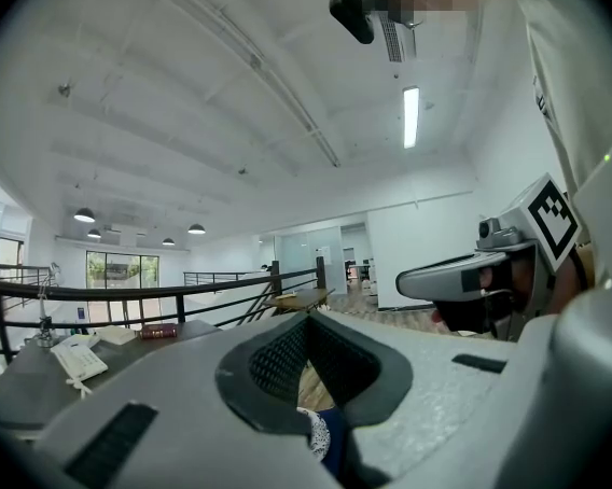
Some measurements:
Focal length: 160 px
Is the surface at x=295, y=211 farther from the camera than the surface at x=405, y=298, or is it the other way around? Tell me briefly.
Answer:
Farther: the surface at x=295, y=211
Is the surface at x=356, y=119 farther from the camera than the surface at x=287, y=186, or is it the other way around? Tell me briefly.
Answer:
Farther: the surface at x=287, y=186
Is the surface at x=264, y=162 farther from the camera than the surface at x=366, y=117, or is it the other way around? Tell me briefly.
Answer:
Farther: the surface at x=264, y=162
